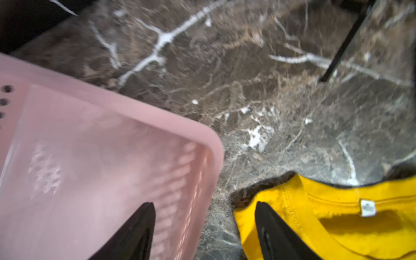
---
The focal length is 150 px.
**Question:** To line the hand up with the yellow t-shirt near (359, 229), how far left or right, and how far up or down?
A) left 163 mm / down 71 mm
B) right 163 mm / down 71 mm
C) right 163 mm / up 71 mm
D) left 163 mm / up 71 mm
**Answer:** B

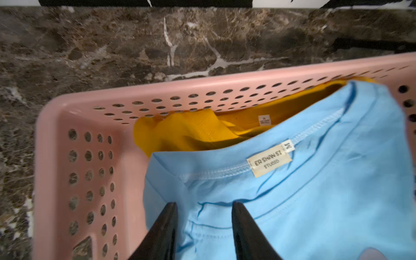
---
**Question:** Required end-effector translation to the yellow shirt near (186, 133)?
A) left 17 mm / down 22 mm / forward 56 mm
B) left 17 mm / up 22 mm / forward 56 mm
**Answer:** B

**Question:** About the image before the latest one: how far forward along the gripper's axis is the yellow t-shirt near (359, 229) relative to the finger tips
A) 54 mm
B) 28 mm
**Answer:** B

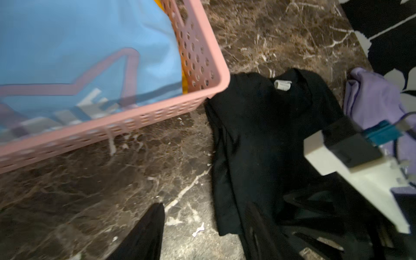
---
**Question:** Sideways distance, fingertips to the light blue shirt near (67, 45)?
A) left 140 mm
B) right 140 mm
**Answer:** A

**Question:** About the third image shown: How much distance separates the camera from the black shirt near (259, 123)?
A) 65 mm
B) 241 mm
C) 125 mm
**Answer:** B

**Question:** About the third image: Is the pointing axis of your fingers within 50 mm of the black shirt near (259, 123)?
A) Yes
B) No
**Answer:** B

